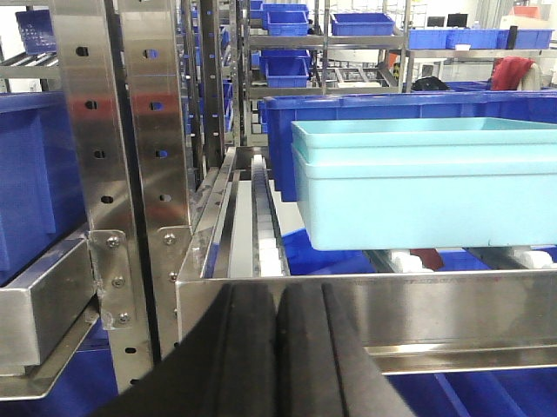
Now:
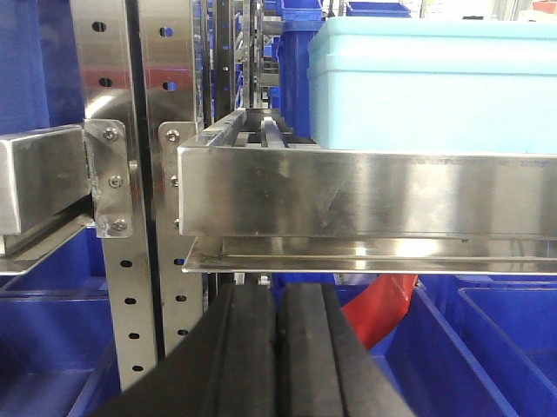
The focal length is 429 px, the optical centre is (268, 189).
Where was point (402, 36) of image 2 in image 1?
[372, 147]
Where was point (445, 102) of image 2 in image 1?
[413, 201]
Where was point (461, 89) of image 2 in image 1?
[427, 189]
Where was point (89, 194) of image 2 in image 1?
[94, 294]
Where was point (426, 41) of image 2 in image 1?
[393, 150]
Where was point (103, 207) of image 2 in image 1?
[107, 304]
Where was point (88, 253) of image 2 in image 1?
hidden
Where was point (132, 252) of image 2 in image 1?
[136, 340]
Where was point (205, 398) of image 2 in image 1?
on the gripper
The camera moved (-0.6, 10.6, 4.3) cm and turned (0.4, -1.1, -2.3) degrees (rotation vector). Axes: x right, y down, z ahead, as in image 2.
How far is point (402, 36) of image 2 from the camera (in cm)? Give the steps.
Same point in image 1: (372, 147)
Lens distortion: small
Corrected for the turn = (372, 147) rotated by (-0.4, 1.1, 2.3) degrees = (382, 154)
Shift in y = 154 - 36 = 118 px
Pixels from centre = 154 - 189 = -35 px
Depth = (focal length * move down - pixels from centre * move ahead) / shift = (429 * 10.6 - (-35) * 4.3) / 118 = (4547.4 - (-150.5)) / 118 = 4697.9 / 118 = 39.8 cm
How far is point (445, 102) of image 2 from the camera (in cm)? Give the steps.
Same point in image 1: (413, 201)
Lens distortion: small
Corrected for the turn = (413, 201) rotated by (-0.4, 1.1, 2.3) degrees = (422, 210)
Shift in y = 210 - 102 = 108 px
Pixels from centre = 210 - 189 = 21 px
Depth = (focal length * move down - pixels from centre * move ahead) / shift = (429 * 10.6 - 21 * 4.3) / 108 = (4547.4 - 90.3) / 108 = 4457.1 / 108 = 41.3 cm
